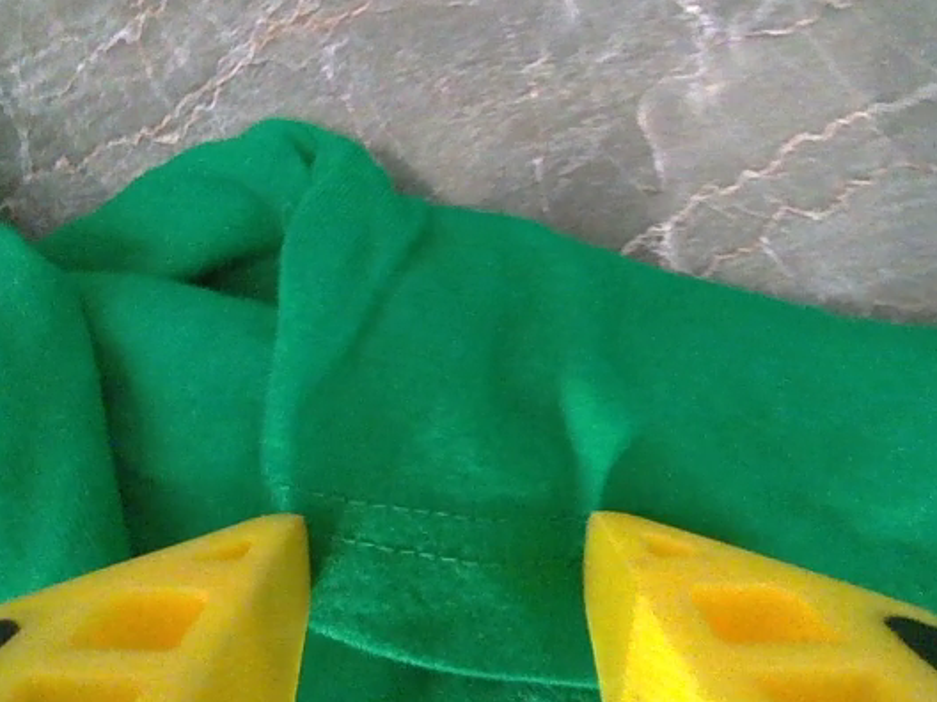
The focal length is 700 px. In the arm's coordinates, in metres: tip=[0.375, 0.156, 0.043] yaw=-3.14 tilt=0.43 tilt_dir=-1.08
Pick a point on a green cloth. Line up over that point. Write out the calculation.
Green cloth: pixel (268, 334)
Where the gripper would land: (446, 545)
Error right in the image ≈ -0.028 m
Error up in the image ≈ 0.028 m
Image right, in the arm's axes = (cos(yaw), sin(yaw)) = (cos(-3.14), sin(-3.14)) = (-1.000, -0.002)
Image up, in the arm's axes = (-sin(yaw), cos(yaw)) = (0.002, -1.000)
Move = error right · image right + error up · image up = -0.028 · (-1.000, -0.002) + 0.028 · (0.002, -1.000) = (0.028, -0.028) m
Target = tip + move = (0.375, 0.156) + (0.028, -0.028) = (0.403, 0.128) m
Distance to move = √(0.028² + (-0.028)²) = 0.040 m
Lined up already (within 0.02 m)? 0.040 ≥ 0.02, so no
